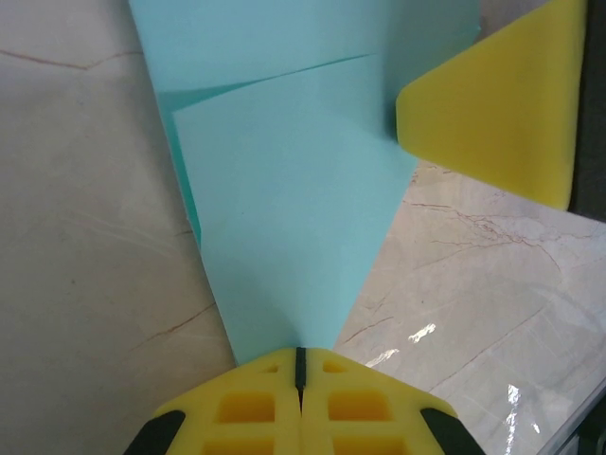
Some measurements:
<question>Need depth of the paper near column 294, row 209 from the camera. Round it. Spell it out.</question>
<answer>Eight centimetres</answer>
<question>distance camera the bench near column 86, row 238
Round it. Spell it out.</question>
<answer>Six centimetres</answer>
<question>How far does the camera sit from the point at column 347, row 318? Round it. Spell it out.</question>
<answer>Ten centimetres</answer>
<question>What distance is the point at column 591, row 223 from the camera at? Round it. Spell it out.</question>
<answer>Eighteen centimetres</answer>
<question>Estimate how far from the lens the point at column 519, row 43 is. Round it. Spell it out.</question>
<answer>Six centimetres</answer>
